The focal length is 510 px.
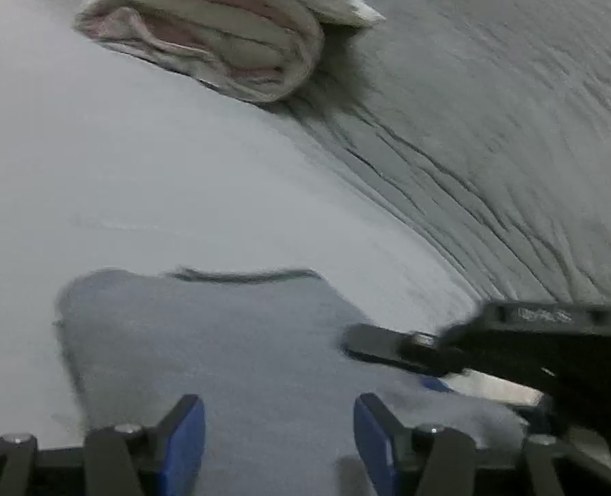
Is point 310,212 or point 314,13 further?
point 314,13

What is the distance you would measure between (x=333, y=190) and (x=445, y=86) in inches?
14.03

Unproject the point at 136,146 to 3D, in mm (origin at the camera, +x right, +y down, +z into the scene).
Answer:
(-168, -104, 492)

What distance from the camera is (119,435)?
0.096 meters

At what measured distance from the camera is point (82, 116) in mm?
483

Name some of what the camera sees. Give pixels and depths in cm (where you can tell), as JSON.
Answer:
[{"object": "darker grey quilt", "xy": [591, 131], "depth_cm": 70.6}, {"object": "folded grey cloth", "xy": [230, 350]}]

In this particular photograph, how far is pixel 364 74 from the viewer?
1044mm

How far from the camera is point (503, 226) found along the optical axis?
736 mm

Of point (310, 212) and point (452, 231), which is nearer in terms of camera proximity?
point (310, 212)

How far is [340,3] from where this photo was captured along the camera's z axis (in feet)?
3.411

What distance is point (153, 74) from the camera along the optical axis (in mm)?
800

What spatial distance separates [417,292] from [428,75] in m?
0.545

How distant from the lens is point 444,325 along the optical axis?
537 millimetres

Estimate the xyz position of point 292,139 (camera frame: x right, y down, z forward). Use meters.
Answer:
(-0.021, -0.191, 0.894)

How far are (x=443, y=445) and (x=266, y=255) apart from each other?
0.352 meters

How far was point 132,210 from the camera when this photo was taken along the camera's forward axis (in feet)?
1.246

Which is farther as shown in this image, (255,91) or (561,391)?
(255,91)

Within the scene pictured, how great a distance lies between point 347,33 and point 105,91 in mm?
708
